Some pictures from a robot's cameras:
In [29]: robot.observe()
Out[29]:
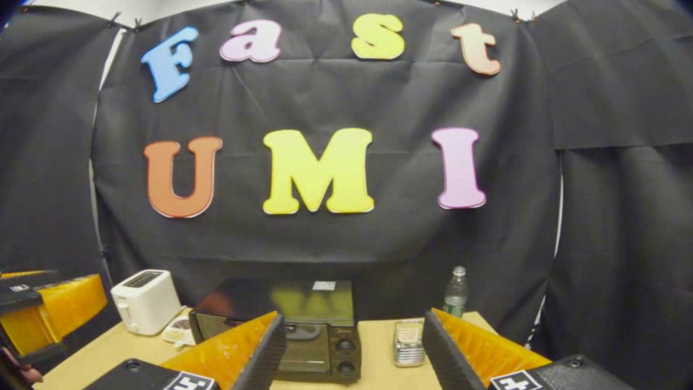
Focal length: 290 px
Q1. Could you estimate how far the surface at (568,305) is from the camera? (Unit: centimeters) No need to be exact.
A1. approximately 67 centimeters

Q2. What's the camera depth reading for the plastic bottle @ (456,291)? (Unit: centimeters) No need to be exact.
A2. approximately 64 centimeters

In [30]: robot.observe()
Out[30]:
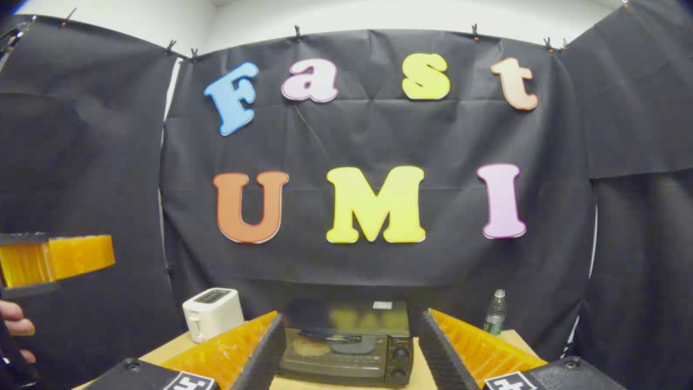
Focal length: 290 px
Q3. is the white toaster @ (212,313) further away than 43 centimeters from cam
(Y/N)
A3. Y

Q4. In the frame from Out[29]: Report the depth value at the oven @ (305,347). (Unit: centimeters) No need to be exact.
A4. approximately 45 centimeters

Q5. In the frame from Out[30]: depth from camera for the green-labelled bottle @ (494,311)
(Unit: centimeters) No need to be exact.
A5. approximately 66 centimeters

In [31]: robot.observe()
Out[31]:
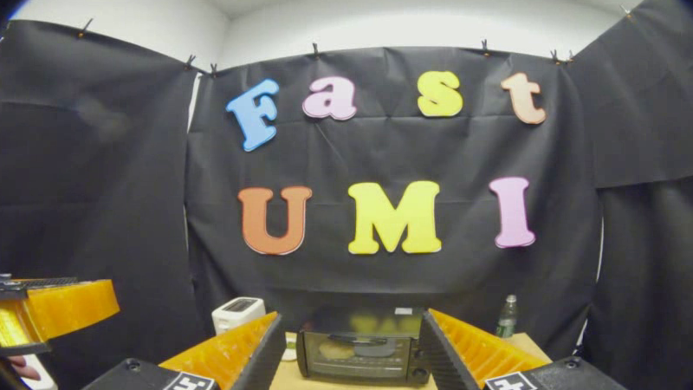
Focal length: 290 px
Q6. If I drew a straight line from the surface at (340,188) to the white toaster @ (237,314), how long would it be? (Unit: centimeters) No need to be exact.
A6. approximately 65 centimeters

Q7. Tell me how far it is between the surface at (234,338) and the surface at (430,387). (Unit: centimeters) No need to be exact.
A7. approximately 72 centimeters

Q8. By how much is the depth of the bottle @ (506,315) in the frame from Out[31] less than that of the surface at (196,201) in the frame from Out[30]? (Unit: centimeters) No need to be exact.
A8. 29 centimeters

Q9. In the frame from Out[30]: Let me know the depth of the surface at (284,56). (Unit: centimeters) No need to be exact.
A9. approximately 106 centimeters

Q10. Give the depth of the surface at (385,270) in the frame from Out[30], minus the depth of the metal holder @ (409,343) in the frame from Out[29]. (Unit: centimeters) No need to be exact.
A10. 42 centimeters

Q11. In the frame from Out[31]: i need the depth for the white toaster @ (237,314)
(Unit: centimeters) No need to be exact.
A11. approximately 77 centimeters

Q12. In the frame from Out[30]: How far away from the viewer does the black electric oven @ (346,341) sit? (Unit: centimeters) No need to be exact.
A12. approximately 54 centimeters

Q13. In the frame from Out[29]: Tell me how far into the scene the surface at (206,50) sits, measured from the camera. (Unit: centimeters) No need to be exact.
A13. approximately 81 centimeters

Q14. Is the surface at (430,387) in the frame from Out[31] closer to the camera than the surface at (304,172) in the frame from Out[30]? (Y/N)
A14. Y

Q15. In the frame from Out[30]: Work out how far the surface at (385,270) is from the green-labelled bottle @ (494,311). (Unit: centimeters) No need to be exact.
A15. approximately 42 centimeters

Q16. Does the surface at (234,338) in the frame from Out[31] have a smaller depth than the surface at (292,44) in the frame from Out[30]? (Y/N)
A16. Y

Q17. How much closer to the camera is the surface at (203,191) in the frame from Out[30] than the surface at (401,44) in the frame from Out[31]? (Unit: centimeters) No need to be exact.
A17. 24 centimeters

